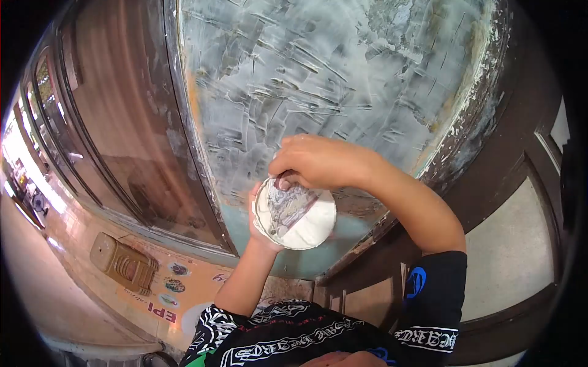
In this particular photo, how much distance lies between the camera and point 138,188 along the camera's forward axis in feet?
4.104

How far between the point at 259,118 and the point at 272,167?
156 millimetres

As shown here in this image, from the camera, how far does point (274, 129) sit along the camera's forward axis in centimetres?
38.4

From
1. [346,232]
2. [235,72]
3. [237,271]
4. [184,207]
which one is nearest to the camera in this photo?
[235,72]

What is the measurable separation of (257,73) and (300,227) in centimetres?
29.0

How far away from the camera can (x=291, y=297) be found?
4.367 feet

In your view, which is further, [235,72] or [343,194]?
[343,194]

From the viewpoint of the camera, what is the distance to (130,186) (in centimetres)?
124.3

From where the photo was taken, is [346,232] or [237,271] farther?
[346,232]

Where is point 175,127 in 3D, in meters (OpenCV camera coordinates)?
(-0.288, -0.155, 0.410)

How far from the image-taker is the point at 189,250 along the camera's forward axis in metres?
1.396

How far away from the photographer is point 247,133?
40.0 centimetres

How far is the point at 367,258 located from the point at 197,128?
86.8 centimetres

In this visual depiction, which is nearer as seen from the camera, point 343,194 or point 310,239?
point 310,239

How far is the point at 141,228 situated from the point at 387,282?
1.709 meters

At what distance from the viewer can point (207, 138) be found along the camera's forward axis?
16.55 inches

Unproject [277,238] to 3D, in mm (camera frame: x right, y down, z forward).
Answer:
(-16, 90, 319)

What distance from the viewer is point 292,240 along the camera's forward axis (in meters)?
0.322

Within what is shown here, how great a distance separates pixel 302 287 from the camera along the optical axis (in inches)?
55.20

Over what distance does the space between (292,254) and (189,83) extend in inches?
36.77

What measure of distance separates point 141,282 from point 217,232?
1052 mm

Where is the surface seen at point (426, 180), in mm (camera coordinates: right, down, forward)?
(347, -15, 375)

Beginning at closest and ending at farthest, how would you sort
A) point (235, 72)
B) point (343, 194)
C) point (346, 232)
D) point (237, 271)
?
point (235, 72) < point (237, 271) < point (343, 194) < point (346, 232)
